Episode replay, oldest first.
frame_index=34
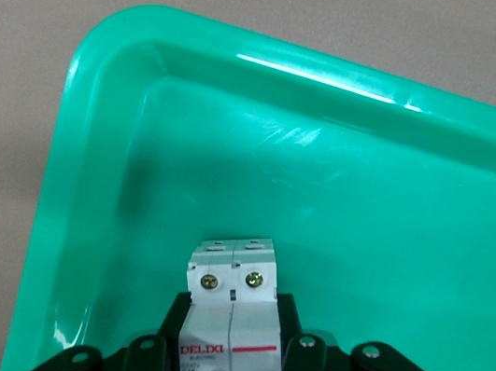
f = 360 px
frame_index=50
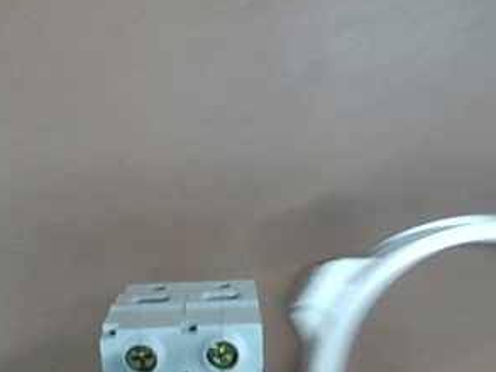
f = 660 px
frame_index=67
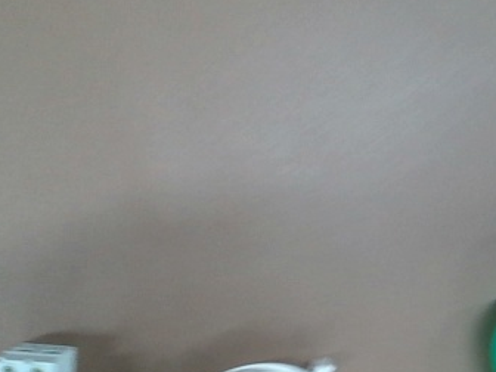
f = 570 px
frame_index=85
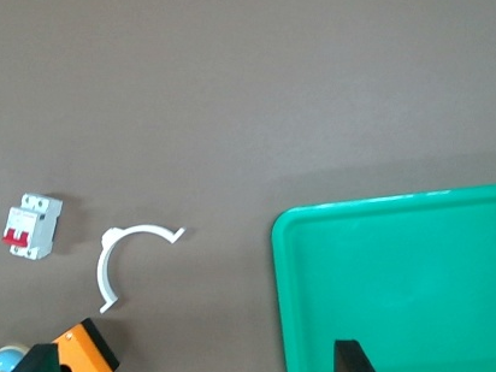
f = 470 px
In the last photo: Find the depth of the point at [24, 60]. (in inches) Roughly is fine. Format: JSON {"result_in": 24}
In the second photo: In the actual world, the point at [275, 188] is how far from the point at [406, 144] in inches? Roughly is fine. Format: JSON {"result_in": 2}
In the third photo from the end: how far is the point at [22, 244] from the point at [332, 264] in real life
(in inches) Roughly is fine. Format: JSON {"result_in": 4}
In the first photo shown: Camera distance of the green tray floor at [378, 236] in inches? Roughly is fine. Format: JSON {"result_in": 7}
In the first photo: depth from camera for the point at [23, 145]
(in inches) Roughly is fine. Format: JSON {"result_in": 7}
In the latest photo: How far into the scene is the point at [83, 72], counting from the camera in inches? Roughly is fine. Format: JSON {"result_in": 24}
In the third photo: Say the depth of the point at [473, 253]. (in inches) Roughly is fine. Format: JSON {"result_in": 15}
